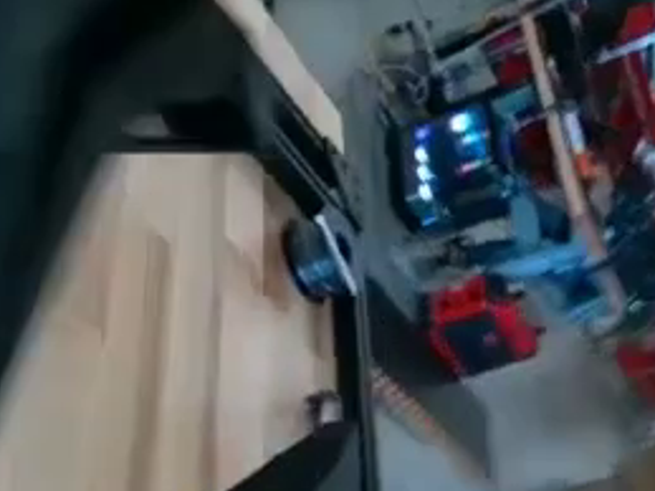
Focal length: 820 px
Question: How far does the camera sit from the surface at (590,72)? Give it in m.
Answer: 3.84 m

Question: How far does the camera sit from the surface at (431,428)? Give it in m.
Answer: 3.01 m

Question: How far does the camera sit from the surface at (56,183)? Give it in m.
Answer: 0.12 m

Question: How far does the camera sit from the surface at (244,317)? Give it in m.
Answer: 0.52 m

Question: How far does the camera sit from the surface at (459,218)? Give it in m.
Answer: 3.70 m

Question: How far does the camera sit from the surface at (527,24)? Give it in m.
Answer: 3.84 m

